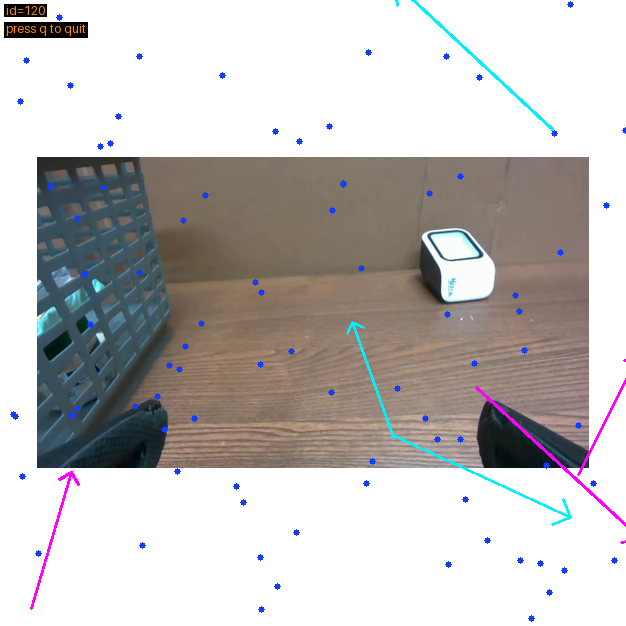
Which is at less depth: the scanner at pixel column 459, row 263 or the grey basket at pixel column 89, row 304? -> That would be the grey basket.
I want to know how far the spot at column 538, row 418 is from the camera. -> It's 28.1 cm away.
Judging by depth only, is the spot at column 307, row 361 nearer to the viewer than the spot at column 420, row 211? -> yes
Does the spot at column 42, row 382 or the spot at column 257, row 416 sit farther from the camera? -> The spot at column 257, row 416 is further away.
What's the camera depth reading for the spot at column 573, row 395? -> Looks like 30.1 cm.
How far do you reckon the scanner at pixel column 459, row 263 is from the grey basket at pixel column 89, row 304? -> Estimated: 48.2 cm.
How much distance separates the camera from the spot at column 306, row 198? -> I'd say 57.1 cm.
